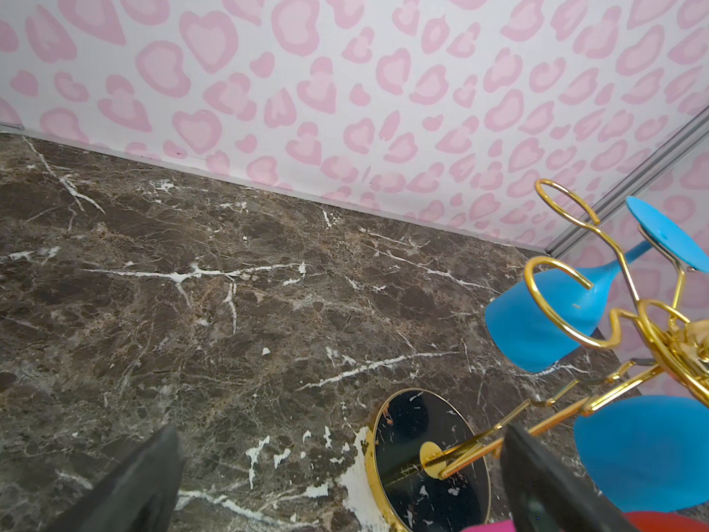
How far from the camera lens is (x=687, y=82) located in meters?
0.630

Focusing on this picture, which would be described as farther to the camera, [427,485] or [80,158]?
[80,158]

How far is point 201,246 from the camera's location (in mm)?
457

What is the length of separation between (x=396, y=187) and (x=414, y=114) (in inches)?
5.73

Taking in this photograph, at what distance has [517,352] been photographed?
1.173 feet

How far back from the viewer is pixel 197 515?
296 mm

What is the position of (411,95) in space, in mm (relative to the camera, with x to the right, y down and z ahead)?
(93, -266, 550)

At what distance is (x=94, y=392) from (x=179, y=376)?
0.074 m

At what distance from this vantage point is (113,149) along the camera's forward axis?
513 mm

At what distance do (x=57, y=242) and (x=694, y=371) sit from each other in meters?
0.576

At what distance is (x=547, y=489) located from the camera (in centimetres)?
7.9

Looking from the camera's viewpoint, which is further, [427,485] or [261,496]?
[427,485]

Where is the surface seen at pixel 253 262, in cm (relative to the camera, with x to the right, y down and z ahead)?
(-14.8, -0.5, 47.8)

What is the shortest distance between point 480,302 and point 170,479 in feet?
2.062

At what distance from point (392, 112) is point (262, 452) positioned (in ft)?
1.650

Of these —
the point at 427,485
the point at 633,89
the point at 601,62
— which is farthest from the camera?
the point at 633,89

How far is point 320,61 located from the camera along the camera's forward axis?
1.580 ft

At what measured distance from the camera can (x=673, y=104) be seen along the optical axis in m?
0.660

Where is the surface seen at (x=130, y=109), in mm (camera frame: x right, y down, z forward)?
(-335, -220, 474)

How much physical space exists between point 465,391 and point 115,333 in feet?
1.504

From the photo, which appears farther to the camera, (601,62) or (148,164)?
(601,62)

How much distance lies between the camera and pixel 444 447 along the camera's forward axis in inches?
16.34

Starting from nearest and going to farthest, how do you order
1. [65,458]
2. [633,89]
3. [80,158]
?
[65,458] < [80,158] < [633,89]
